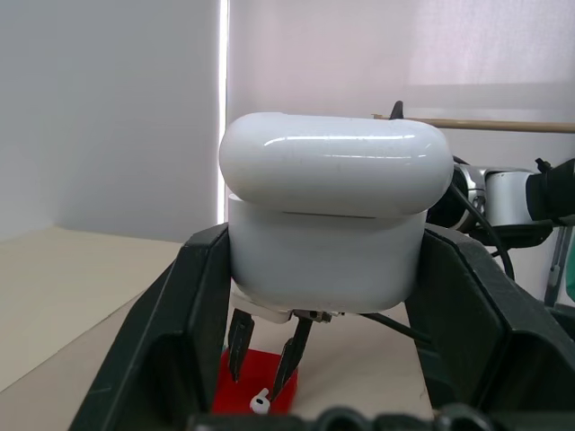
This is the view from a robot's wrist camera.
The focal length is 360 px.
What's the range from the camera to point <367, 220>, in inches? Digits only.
3.2
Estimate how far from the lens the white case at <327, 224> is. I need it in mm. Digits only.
83
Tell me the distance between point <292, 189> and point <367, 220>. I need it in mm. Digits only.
20
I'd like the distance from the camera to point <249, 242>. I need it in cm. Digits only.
8.7
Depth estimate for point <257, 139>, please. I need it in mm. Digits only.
73
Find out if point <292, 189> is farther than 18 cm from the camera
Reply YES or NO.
NO.
